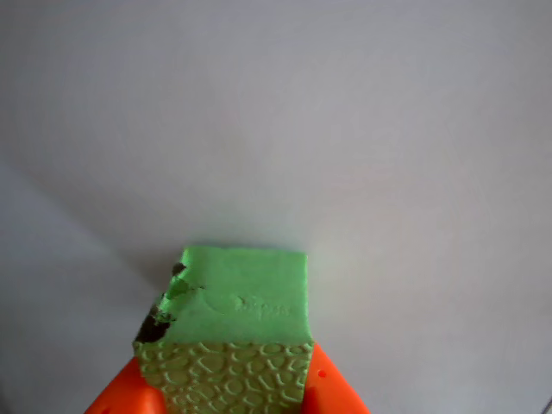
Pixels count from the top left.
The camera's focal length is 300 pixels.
Operator: What depth would a depth sensor at the camera report for point (252, 38)? I need it in cm.
Robot: 9.0 centimetres
Operator: How far is point (266, 58) from where the picture was taken? I need it in cm.
Robot: 9.2 centimetres
Operator: How far back from the lens is point (271, 130)? I need it in cm.
Robot: 10.1 centimetres
Operator: Let me know the depth of point (191, 114). I need it in cm.
Robot: 10.0 centimetres
Operator: How far does point (236, 57) lie from the point of view of this shot? I need it in cm.
Robot: 9.2 centimetres
